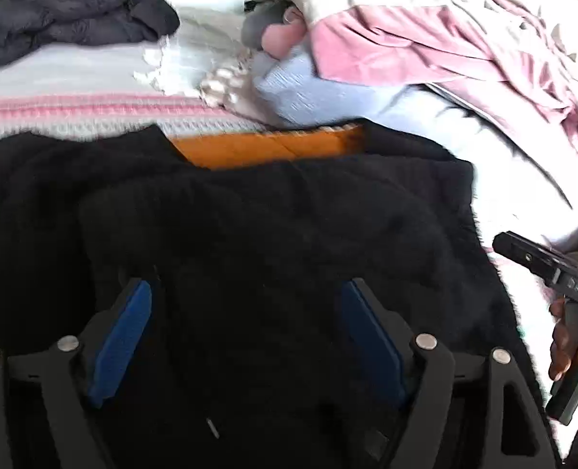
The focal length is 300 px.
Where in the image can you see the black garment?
(209, 240)

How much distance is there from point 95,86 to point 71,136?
0.14 meters

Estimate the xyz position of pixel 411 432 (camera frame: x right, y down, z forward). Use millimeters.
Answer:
(27, 41, 48)

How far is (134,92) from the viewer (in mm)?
338

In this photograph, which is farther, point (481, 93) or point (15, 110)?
point (481, 93)

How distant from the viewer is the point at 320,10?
257 mm

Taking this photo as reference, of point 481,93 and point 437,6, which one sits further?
point 481,93

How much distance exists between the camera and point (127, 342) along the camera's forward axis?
80 mm

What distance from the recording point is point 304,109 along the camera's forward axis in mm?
345

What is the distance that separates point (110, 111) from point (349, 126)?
0.965 ft

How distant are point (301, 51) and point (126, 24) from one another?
399 millimetres

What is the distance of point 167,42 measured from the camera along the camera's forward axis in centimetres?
49.5

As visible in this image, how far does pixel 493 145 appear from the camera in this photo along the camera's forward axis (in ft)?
1.33

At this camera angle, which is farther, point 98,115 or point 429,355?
point 98,115

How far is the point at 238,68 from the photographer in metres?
0.38

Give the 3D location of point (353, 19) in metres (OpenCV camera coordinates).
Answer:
(0.082, -0.235, 0.261)

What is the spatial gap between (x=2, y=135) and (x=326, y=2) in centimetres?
40.1

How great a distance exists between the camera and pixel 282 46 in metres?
0.32
